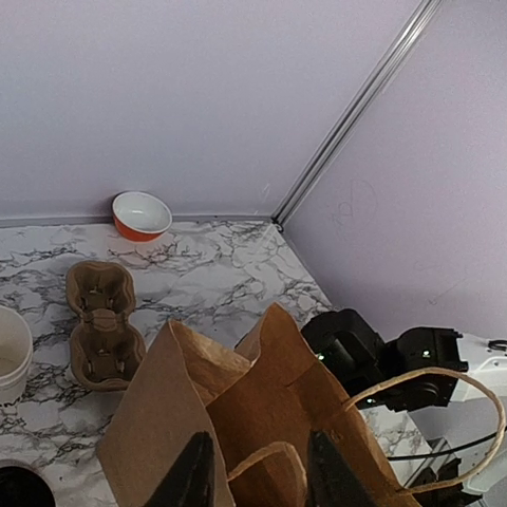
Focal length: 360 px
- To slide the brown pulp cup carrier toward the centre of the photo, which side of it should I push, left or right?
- left
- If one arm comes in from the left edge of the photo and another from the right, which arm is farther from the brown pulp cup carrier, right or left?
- right
